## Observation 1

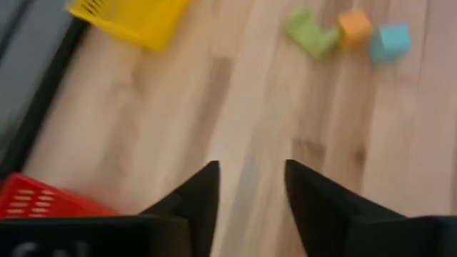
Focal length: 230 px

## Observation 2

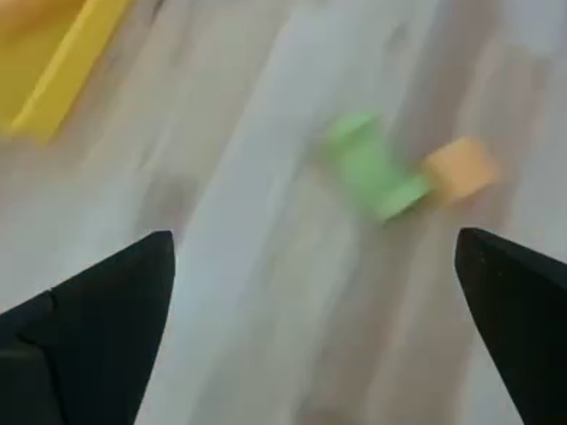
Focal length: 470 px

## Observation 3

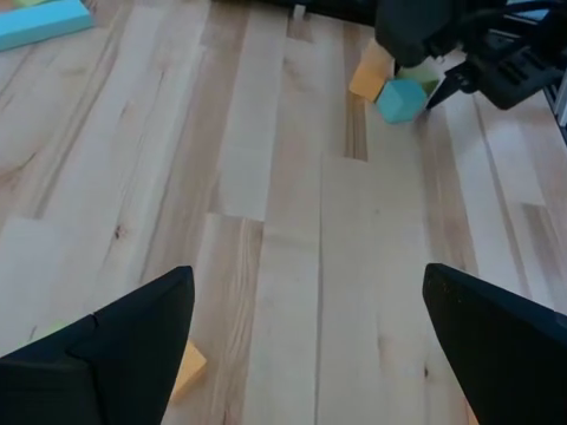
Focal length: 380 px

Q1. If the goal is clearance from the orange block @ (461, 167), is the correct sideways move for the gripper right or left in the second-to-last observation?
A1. left

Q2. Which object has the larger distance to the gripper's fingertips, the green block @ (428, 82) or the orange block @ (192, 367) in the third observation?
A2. the green block

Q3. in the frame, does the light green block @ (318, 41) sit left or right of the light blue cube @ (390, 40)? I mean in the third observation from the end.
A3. left

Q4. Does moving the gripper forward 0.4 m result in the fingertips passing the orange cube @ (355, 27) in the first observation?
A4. yes

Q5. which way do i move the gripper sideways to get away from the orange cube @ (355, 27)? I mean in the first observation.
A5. left

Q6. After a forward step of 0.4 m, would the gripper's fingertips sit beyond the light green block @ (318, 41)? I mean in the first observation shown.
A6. yes

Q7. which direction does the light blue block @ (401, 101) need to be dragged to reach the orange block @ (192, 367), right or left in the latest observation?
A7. left

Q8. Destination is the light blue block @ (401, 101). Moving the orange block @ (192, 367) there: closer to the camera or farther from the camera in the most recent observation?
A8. farther

